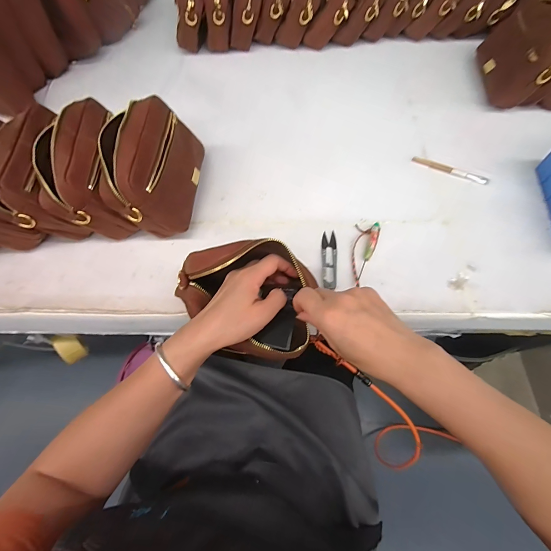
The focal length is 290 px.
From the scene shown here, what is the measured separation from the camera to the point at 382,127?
0.572m

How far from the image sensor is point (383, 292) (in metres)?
0.417

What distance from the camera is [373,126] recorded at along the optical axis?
0.574m

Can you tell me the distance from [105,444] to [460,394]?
0.337m

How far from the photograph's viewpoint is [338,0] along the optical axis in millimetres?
620

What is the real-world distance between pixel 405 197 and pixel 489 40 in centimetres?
46.8

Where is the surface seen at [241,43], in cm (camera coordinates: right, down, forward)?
(-8.2, -55.2, 69.1)

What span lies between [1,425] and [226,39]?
168.9 cm

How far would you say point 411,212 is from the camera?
18.71 inches

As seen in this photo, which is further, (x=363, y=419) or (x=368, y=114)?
(x=363, y=419)

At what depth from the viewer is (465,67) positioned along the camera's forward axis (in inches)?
24.99

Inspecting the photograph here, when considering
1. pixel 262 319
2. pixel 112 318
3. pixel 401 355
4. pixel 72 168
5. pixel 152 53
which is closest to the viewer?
pixel 401 355

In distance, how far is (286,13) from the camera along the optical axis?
649 mm

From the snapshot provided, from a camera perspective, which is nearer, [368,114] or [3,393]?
[368,114]

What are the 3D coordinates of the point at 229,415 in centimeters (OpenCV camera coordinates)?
(-8.1, 24.7, 51.2)

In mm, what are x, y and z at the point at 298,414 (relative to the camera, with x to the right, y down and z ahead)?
(41, 252, 526)

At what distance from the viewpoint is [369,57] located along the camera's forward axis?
0.682 meters

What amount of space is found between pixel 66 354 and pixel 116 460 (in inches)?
17.21

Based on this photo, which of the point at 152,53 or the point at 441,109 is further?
the point at 152,53

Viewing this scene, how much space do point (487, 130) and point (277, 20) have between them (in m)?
0.510

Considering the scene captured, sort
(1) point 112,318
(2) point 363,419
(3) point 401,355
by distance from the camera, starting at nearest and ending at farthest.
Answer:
(3) point 401,355 → (1) point 112,318 → (2) point 363,419

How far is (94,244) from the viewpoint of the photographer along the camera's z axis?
46.6 cm

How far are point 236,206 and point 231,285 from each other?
217 millimetres
